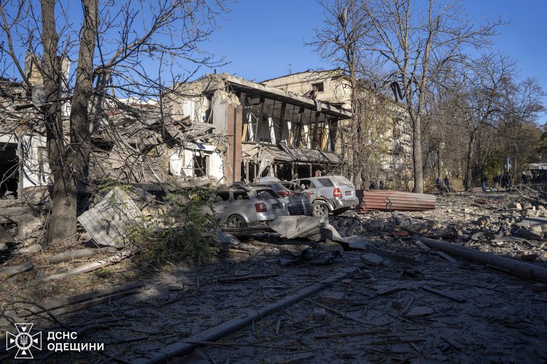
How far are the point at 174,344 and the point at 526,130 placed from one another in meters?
51.3

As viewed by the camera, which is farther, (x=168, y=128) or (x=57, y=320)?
(x=168, y=128)

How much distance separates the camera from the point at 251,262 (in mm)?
7977

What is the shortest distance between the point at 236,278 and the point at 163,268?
1.54m

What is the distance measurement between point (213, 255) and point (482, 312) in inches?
199

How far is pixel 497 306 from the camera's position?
5102mm

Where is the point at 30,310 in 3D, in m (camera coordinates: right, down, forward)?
(-2.92, 1.54, 4.76)

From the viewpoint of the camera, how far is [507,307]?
5.03m

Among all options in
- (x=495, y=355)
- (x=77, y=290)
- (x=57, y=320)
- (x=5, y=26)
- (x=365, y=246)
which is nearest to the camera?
(x=495, y=355)

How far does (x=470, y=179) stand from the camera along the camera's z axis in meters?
34.4

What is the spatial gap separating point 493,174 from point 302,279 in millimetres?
46588

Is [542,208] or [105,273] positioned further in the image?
[542,208]

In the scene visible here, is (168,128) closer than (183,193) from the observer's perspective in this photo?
No

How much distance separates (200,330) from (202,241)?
139 inches

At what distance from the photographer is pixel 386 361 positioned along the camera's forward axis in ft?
12.0

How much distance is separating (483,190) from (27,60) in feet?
108

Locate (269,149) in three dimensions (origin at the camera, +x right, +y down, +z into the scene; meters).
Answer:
(-0.28, -2.15, 26.47)

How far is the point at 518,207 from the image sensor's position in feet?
57.6

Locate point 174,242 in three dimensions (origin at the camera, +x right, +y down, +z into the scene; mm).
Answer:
(-1963, 1199, 7902)

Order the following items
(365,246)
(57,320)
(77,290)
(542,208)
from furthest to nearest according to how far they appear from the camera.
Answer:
1. (542,208)
2. (365,246)
3. (77,290)
4. (57,320)

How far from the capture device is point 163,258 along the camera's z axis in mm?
7547

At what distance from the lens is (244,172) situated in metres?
25.6

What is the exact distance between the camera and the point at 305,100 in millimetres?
29250
